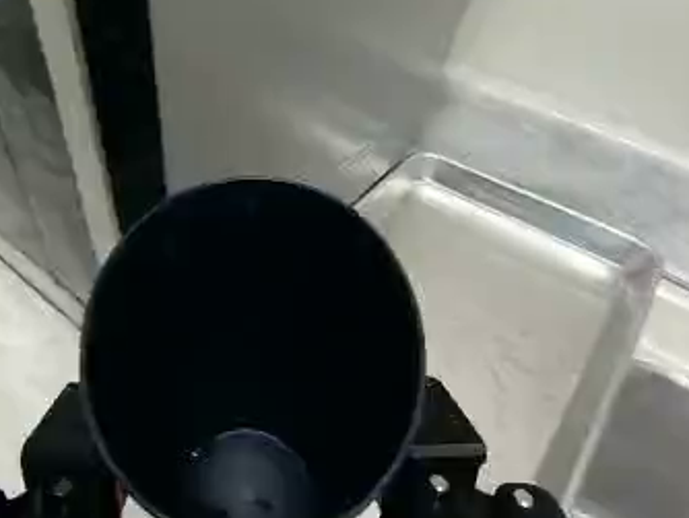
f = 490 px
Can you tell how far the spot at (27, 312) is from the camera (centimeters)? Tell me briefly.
35.4 cm, roughly.
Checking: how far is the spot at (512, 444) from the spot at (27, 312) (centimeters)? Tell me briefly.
roughly 37.0 cm
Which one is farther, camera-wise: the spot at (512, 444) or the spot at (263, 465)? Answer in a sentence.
The spot at (512, 444) lies farther out.
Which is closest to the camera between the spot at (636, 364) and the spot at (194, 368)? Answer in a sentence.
The spot at (194, 368) is closer.
